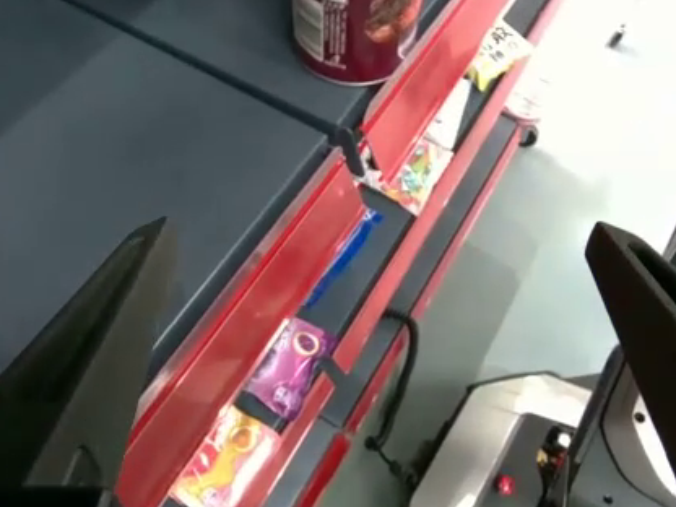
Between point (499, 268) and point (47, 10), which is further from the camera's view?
point (499, 268)

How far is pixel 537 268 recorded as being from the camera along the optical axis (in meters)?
1.32

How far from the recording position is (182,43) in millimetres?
295

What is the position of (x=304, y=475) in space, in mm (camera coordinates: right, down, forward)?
(-58, 390, 935)

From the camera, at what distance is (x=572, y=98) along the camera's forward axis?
160.6 centimetres

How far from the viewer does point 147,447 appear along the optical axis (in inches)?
8.05

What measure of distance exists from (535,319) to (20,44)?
3.918 feet

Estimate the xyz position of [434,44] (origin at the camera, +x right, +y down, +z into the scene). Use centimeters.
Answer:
(5.5, -11.9, 30.8)

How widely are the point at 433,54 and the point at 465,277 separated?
102.0cm

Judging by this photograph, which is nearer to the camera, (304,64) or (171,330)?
(171,330)

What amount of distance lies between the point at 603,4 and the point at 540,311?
1185 mm

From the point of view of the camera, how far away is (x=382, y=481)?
104.9 centimetres

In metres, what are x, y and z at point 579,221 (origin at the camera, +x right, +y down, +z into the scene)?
(0.635, -0.081, 1.408)

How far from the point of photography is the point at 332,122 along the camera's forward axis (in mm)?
271

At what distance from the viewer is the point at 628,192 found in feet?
4.85

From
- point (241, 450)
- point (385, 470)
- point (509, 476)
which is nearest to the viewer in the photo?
point (241, 450)

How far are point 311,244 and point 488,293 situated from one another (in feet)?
3.56

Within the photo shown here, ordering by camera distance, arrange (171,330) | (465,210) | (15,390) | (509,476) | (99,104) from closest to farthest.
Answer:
1. (15,390)
2. (171,330)
3. (99,104)
4. (509,476)
5. (465,210)

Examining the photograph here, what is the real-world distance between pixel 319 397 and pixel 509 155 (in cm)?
89.3

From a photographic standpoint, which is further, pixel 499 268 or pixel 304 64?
pixel 499 268

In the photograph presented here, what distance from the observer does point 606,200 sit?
1.45m

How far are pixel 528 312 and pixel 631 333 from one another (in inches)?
48.23

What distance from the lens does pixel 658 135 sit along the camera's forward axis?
1589mm
